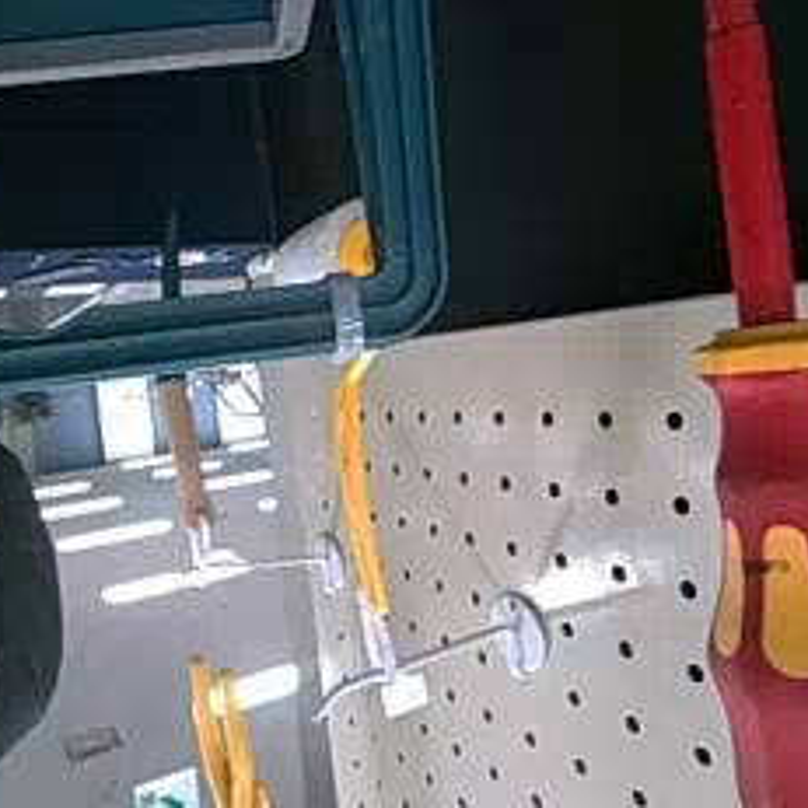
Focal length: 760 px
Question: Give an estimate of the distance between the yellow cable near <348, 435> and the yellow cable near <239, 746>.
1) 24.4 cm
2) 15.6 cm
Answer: 1) 24.4 cm

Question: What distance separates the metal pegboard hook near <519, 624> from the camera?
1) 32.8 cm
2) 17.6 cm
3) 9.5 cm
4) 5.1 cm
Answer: 1) 32.8 cm

